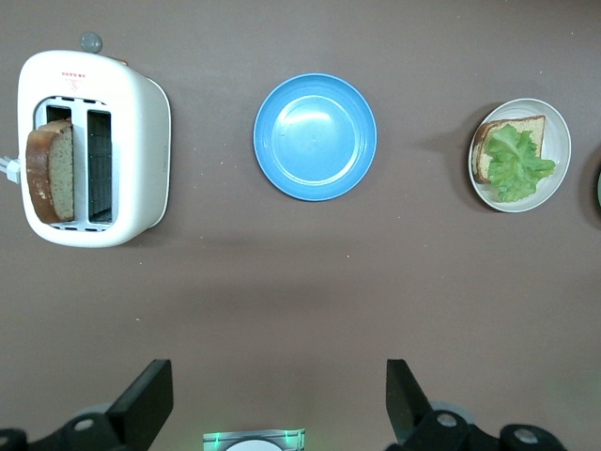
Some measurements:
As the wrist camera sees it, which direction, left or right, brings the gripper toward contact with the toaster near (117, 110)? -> left
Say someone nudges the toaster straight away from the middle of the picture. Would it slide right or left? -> left
